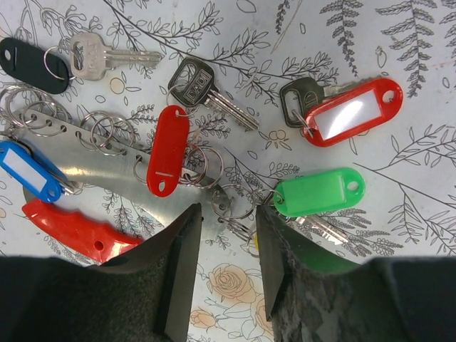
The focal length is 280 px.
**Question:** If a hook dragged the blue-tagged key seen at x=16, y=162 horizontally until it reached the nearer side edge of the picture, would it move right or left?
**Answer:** left

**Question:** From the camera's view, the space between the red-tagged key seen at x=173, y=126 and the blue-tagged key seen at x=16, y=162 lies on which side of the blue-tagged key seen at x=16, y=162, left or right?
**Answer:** right

